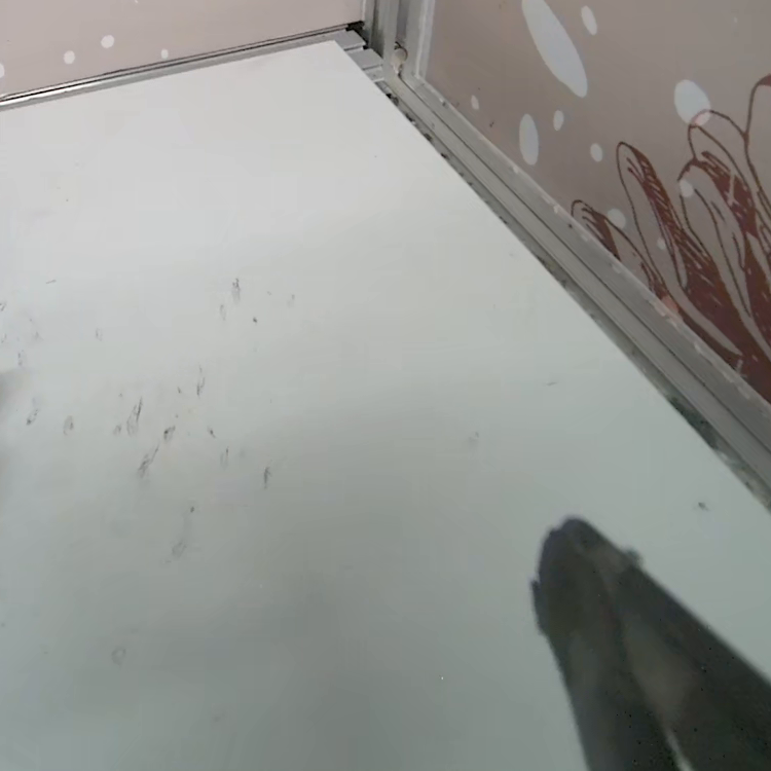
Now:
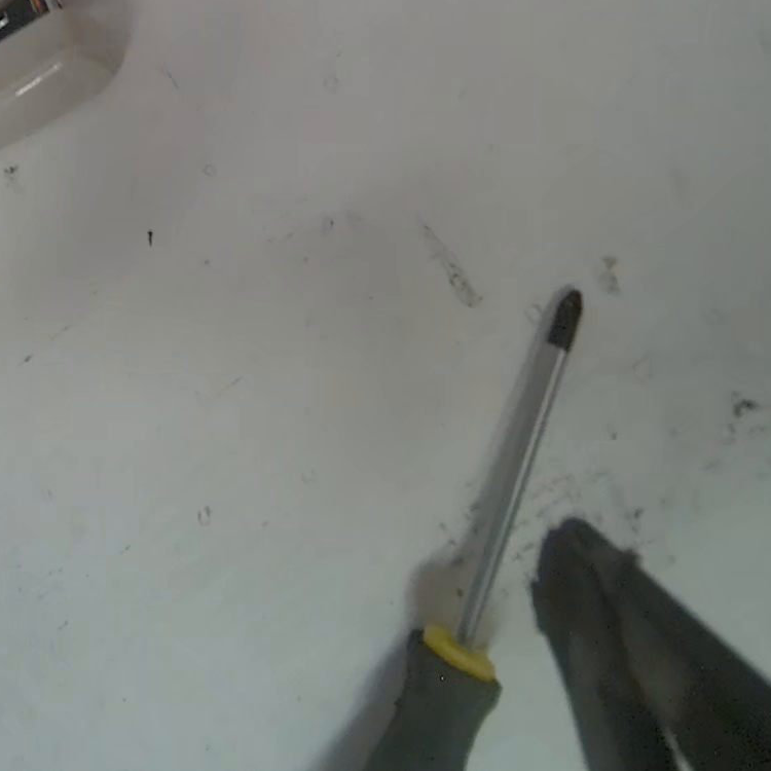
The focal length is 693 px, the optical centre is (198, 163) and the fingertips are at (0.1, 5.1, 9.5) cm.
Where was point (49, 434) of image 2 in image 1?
out of view
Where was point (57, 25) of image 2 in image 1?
out of view
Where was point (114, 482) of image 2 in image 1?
out of view
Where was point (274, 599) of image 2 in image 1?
out of view
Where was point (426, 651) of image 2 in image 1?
out of view
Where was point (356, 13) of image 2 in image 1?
[159, 596]
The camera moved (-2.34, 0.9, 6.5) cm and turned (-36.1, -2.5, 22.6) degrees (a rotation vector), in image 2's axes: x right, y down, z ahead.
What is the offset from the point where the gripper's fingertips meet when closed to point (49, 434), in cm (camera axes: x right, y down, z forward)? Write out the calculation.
In image 1: out of view, so can't triangulate
Depth ≈ 19.3 cm
Right of the camera ≈ -4.1 cm
Down from the camera ≈ 7.1 cm
From the fingertips = (right, down, depth) − fingertips = (-4.1, 7.1, 19.3) − (0.1, 5.1, 9.5) = (-4.2, 2.0, 9.8) cm
Between the fingers? no
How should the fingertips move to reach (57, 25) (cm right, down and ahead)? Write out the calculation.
In image 1: out of view, so can't triangulate
Depth ≈ 18.6 cm
Right of the camera ≈ -3.8 cm
Down from the camera ≈ -3.5 cm
From the fingertips = (right, down, depth) − fingertips = (-3.8, -3.5, 18.6) − (0.1, 5.1, 9.5) = (-3.9, -8.6, 9.1) cm
Between the fingers? no
